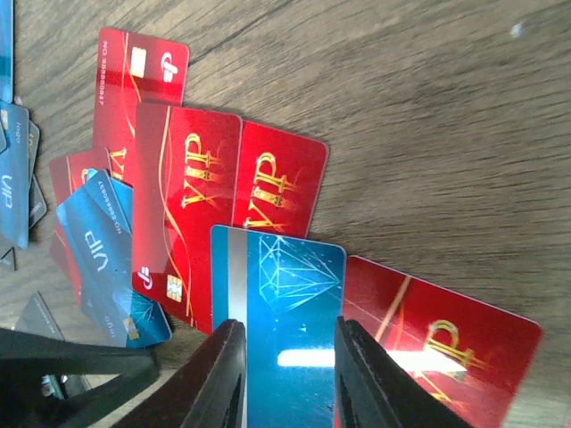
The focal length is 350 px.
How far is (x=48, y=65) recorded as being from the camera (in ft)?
0.58

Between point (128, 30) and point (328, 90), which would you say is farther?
point (128, 30)

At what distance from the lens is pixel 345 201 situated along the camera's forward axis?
109mm

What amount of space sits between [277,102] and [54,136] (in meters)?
0.14

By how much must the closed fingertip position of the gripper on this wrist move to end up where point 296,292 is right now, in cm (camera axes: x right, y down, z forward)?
(0.3, -0.7, 2.6)

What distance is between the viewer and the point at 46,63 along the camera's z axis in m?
0.18

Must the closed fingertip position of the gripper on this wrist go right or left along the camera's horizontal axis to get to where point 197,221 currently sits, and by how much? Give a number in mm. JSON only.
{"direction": "left", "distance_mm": 36}

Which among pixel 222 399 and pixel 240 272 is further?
pixel 240 272

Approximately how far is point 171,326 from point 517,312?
137 millimetres

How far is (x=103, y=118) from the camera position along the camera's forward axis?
0.16 metres

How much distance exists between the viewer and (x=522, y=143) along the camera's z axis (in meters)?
0.08

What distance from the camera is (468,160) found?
90 millimetres

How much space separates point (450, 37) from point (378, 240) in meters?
0.06

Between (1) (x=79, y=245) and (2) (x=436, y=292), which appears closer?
(2) (x=436, y=292)

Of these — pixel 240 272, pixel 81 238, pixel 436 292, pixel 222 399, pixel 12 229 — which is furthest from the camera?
pixel 12 229

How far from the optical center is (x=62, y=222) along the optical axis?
0.19m

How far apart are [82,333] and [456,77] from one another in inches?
8.91

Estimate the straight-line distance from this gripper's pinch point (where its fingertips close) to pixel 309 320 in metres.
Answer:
0.03

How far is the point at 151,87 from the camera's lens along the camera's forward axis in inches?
5.56

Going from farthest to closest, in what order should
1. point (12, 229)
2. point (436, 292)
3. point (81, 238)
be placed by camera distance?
point (12, 229), point (81, 238), point (436, 292)

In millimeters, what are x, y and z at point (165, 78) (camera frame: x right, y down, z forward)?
(-47, -53, 136)

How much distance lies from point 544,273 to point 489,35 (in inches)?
2.36

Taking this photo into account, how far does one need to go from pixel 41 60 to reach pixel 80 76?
3.5 centimetres

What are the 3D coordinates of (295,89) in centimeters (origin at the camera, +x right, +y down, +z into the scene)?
(0.4, -4.0, 11.1)

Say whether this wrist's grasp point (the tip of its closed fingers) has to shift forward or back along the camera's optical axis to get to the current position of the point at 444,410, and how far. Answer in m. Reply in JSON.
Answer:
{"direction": "back", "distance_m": 0.042}

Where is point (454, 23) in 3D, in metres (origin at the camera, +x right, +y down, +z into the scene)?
(0.043, -0.048, 0.086)

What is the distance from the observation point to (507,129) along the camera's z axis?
8.5 cm
